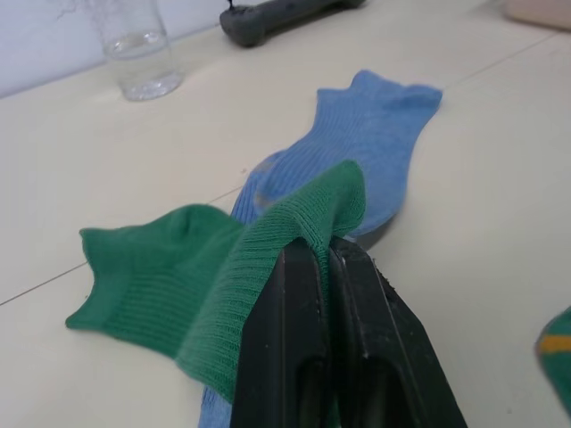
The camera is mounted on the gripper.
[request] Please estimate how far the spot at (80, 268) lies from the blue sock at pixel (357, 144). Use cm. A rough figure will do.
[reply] 19
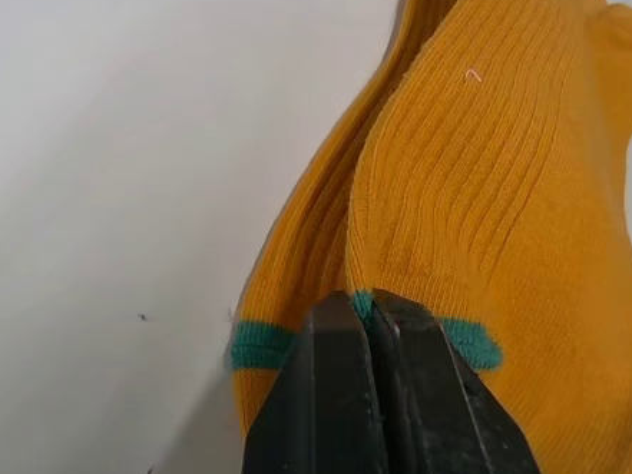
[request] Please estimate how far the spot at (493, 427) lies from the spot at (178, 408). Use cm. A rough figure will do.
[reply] 5
